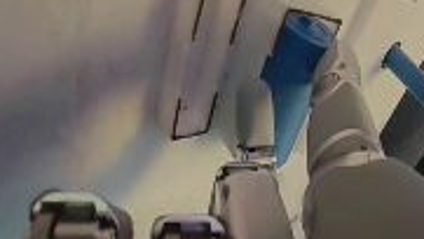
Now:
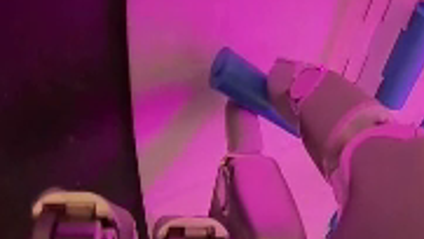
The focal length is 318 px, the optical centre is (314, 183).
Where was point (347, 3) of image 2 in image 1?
[176, 15]
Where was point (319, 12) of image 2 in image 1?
[124, 29]
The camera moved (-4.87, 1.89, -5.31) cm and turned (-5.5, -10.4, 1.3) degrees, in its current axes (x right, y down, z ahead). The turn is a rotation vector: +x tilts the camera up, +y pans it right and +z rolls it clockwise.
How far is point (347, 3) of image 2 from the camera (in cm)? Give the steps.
Same point in image 1: (176, 15)
Lens distortion: too large to triangulate
Estimated depth ≈ 15.6 cm
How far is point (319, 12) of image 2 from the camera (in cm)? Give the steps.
Same point in image 1: (124, 29)
Lens distortion: too large to triangulate
Estimated depth ≈ 14.7 cm
